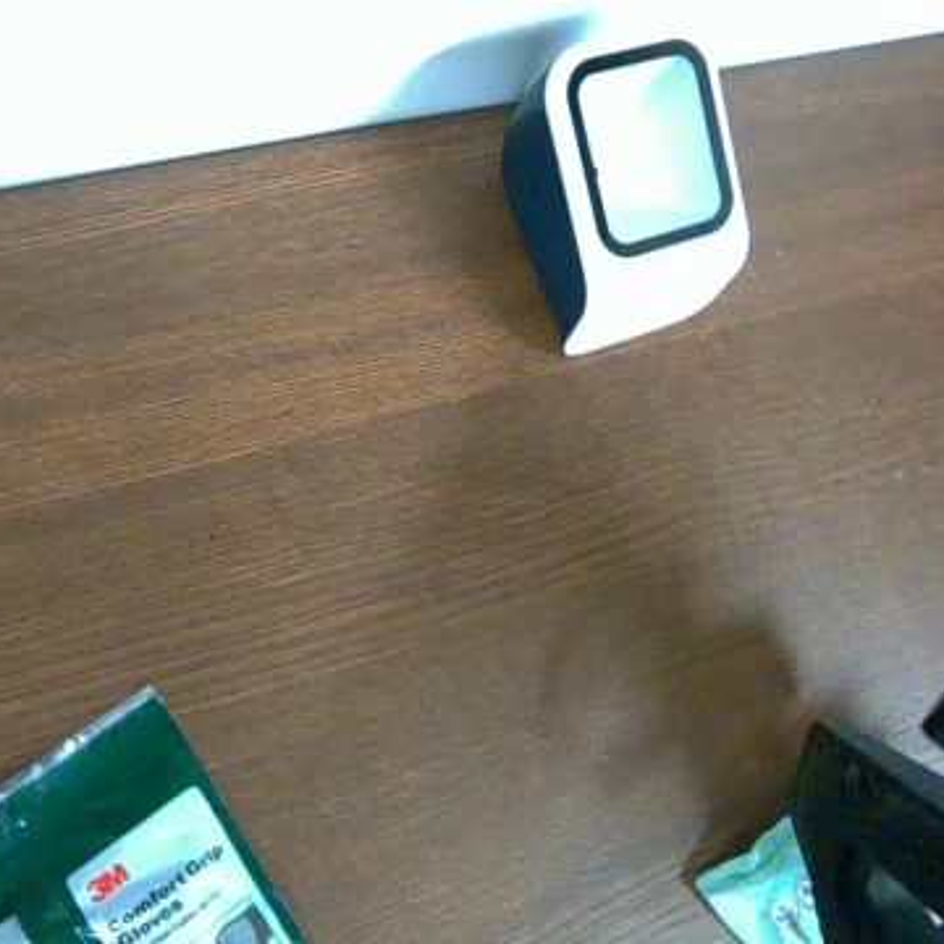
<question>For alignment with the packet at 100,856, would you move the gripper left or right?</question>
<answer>left</answer>
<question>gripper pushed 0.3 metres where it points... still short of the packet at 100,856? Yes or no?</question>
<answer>no</answer>
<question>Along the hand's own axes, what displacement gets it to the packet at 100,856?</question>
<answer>left 0.111 metres, down 0.213 metres and forward 0.165 metres</answer>
